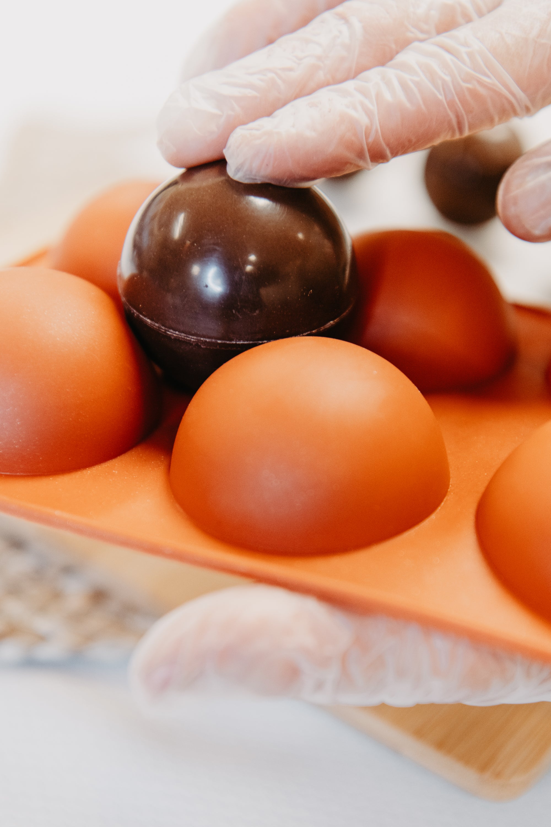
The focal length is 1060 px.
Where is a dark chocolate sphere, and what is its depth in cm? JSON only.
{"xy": [232, 270], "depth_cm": 28.5}
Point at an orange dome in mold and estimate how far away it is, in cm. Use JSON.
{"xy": [309, 451], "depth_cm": 25.9}
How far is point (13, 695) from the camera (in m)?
0.300
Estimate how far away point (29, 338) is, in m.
0.288
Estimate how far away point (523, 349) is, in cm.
34.7
